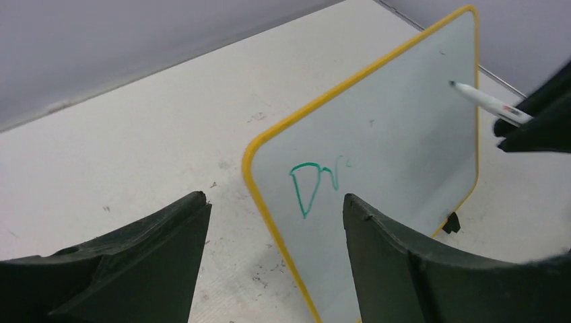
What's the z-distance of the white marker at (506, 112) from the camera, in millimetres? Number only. 199
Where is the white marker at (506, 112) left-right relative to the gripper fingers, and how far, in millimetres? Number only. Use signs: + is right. 158
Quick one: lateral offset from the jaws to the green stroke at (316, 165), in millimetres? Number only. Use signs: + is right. 32
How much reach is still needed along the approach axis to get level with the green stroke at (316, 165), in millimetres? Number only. 79
